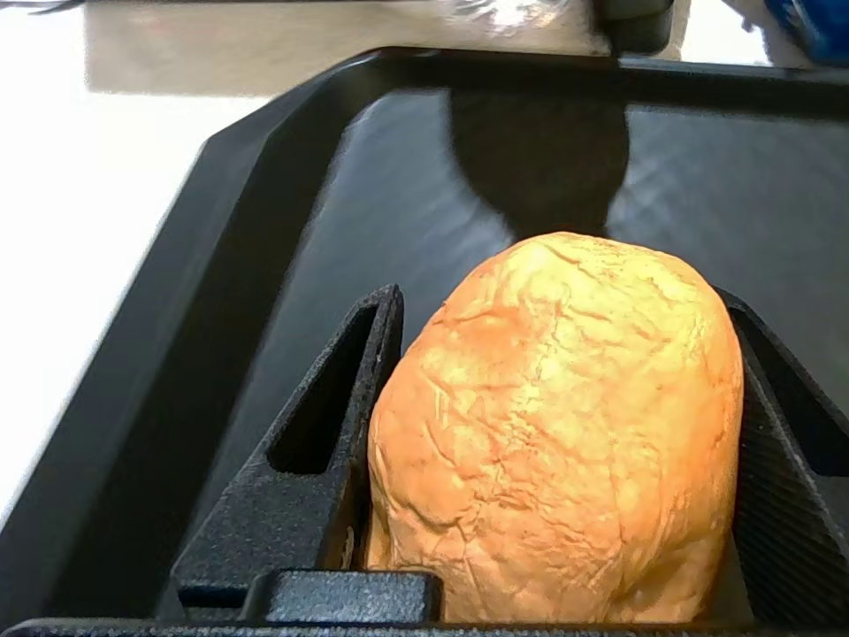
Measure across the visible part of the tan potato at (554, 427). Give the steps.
Actual size: about 5.8 cm
Edges: (371, 425), (739, 431)
Apparent size = sqrt((739 - 371)^2 + (431 - 425)^2) = 368 px
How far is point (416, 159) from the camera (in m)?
0.228
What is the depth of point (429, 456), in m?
0.082
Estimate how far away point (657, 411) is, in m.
0.083
